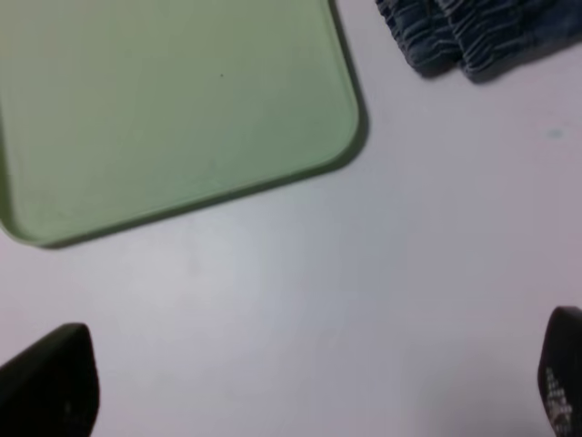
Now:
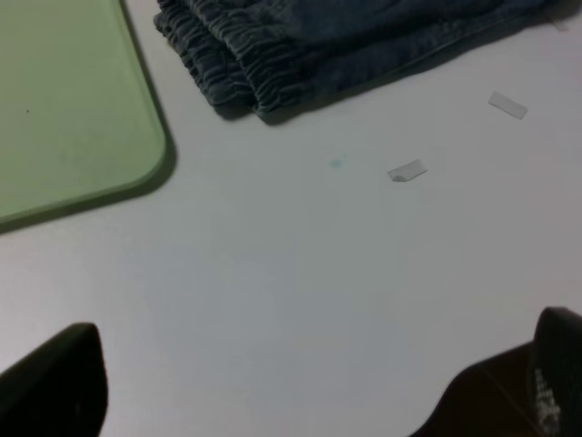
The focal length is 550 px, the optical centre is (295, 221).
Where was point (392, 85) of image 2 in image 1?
out of view
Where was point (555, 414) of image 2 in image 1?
on the gripper
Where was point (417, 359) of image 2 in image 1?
out of view
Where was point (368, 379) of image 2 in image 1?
hidden
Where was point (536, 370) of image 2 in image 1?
on the gripper
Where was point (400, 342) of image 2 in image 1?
out of view
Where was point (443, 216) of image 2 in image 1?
out of view
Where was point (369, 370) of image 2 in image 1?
hidden
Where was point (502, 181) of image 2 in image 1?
out of view
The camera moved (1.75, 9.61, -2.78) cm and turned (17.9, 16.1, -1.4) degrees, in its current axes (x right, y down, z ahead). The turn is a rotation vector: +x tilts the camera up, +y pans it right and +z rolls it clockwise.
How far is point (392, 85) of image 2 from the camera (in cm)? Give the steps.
Match in image 1: out of view, so can't triangulate
Estimated depth ~ 41.8 cm
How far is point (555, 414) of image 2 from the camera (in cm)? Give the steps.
Match in image 1: it moves with the camera, so can't triangulate
Estimated depth ~ 11.3 cm
